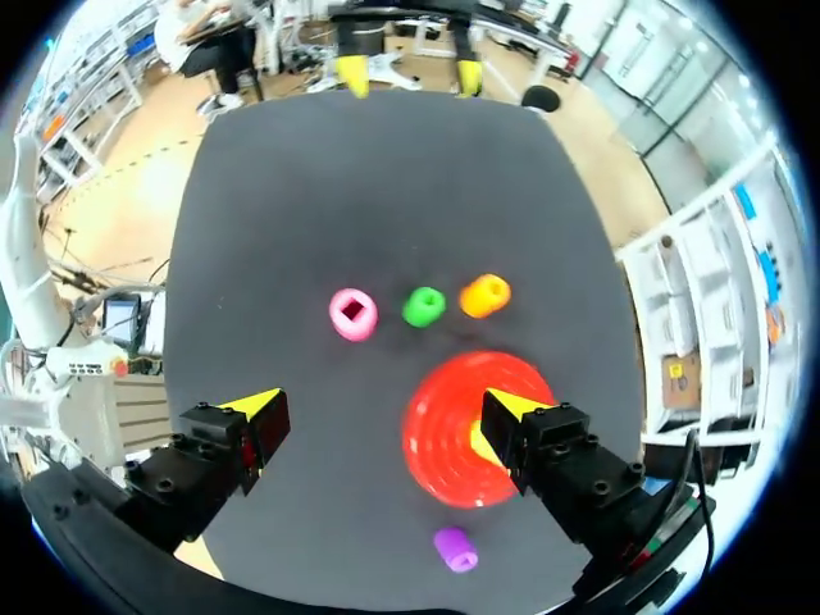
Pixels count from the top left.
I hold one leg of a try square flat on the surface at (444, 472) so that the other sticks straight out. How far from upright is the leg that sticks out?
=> Approximately 2°
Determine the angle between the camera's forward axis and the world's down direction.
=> Approximately 16°
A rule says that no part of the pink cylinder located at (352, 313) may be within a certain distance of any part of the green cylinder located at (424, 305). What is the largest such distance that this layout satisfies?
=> Approximately 2.5 centimeters
